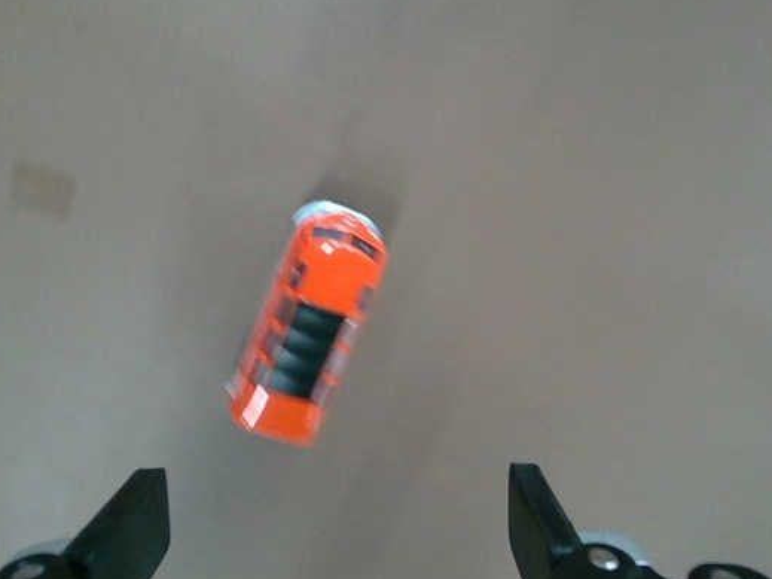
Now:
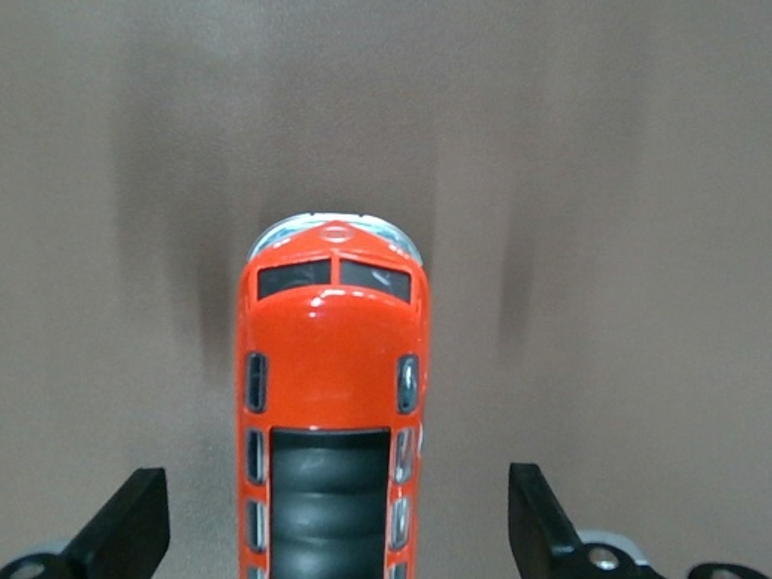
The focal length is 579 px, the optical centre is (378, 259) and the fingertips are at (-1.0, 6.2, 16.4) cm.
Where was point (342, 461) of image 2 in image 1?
[322, 321]
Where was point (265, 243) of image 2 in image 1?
[313, 213]
